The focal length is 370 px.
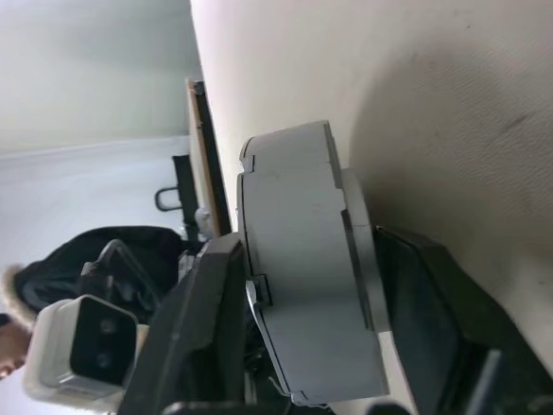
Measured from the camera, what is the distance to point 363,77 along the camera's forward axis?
0.14 meters

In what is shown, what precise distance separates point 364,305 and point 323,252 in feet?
0.05

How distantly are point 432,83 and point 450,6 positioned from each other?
0.066 ft

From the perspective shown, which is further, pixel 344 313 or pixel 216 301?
pixel 344 313

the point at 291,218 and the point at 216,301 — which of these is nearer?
the point at 216,301

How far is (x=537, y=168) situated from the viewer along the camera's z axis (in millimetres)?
83

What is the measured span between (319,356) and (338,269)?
25 mm

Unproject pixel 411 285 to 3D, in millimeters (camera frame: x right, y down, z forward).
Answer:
(28, 16, 78)

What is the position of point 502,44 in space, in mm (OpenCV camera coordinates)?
(51, -37, 85)

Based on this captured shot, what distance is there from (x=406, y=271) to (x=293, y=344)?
0.03 m

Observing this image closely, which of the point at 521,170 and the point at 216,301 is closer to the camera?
the point at 216,301

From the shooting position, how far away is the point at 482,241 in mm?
103

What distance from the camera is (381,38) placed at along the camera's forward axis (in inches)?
5.00

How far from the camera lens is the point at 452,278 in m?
0.07

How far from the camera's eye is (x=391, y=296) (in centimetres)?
8.9

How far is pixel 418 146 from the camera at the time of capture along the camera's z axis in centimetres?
12.0

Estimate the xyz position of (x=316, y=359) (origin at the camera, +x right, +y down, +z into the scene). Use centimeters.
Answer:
(1.0, 3.8, 9.4)

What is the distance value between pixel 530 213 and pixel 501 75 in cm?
3.3

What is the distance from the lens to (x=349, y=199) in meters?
0.09

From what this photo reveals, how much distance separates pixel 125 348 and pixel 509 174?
18.5cm

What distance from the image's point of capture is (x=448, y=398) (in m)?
0.07
